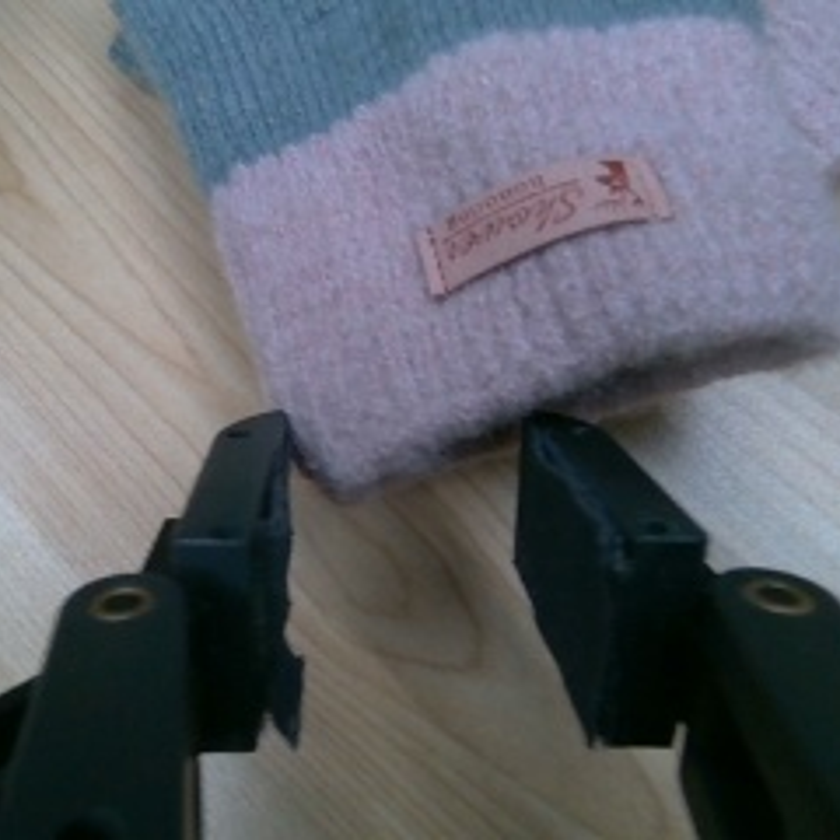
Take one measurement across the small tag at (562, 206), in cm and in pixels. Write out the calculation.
True size ≈ 3.2 cm
Opposite edges: (420, 257), (654, 175)
Size in the image = √((654 − 420)² + (257 − 175)²) = 248 px
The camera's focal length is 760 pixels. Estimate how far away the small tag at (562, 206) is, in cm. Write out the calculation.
Depth = focal length × true size ÷ size in the image = 760 × 3.2 ÷ 248 = 9.8 cm
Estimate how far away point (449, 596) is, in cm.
12.1
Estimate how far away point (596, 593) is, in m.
0.072
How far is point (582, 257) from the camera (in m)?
0.097
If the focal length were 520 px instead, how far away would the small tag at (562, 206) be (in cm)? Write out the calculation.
Depth = focal length × true size ÷ size in the image = 520 × 3.2 ÷ 248 = 6.7 cm
